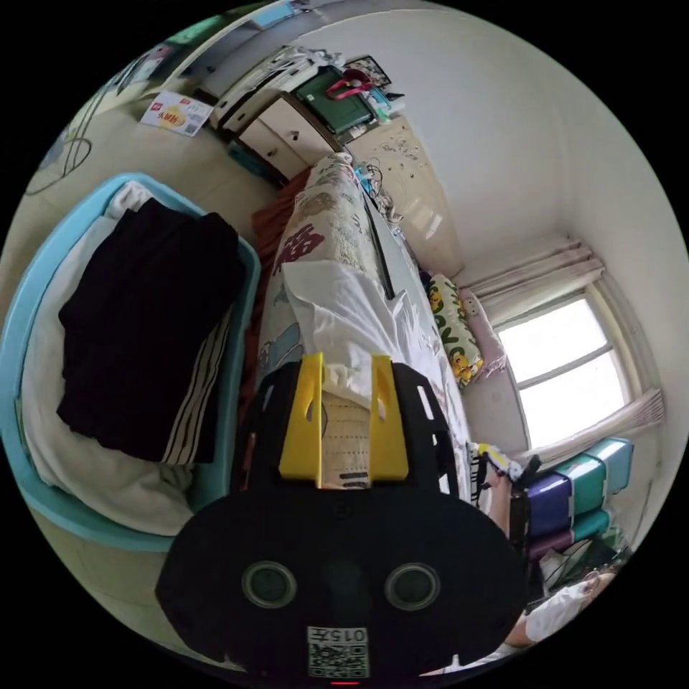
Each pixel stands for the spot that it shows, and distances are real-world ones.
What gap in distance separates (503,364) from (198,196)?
370.5 cm

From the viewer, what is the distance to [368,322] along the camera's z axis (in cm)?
40.3

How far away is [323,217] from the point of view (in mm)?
583

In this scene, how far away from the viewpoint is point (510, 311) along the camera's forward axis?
8.726 ft

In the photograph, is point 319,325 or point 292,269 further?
point 292,269

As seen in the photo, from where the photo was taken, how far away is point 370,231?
2.819ft

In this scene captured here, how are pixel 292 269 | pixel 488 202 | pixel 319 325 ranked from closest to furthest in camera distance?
pixel 319 325
pixel 292 269
pixel 488 202

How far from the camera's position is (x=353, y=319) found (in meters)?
0.371

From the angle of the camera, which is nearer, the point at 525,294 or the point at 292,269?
the point at 292,269

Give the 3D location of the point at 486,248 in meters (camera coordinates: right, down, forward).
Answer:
(2.635, -1.945, 3.005)

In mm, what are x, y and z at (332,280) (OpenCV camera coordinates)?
(-32, -149, 408)

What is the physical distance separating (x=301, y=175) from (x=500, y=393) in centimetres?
374.1

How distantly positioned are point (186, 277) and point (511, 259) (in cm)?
445.3

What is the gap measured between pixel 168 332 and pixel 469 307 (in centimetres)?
318.1

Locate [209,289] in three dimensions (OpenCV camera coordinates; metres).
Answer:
(-0.327, -0.145, 0.399)

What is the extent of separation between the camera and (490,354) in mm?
2229

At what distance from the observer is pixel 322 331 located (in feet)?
1.079

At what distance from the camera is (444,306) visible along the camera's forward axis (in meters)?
2.508

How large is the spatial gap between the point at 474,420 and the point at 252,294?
10.860 ft

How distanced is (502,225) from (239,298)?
4.223m

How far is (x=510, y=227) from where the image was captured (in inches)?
99.86

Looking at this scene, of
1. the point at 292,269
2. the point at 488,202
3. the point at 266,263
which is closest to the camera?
the point at 292,269

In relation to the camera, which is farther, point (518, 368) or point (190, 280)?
point (518, 368)
